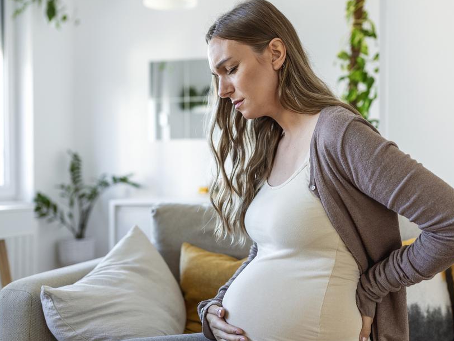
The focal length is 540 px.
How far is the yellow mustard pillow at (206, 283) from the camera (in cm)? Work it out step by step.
Endpoints: (187, 242), (187, 332)
Actual size ~ 29.8 cm
Size in pixels = 332 - 242 = 90 px
Distance = focal length * actual size / size in pixels = 540 * 29.8 / 90 = 178.8 cm
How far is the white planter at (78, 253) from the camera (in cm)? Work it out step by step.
Endpoints: (56, 251), (95, 251)
Actual size ~ 31.1 cm
Size in pixels = 95 - 56 = 39 px
Distance = focal length * actual size / size in pixels = 540 * 31.1 / 39 = 430.6 cm
